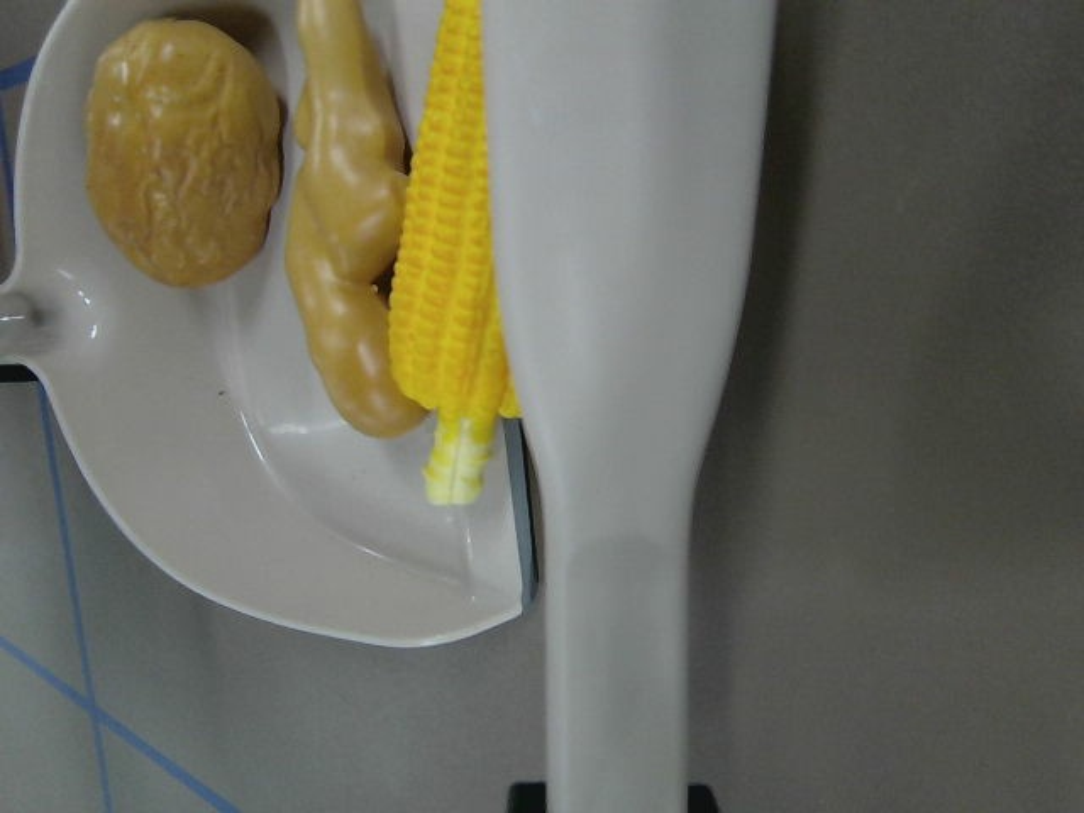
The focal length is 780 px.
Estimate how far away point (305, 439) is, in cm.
31.2
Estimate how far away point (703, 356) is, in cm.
11.7
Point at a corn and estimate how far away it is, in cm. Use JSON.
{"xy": [446, 337], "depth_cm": 20.3}
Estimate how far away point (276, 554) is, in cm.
30.3
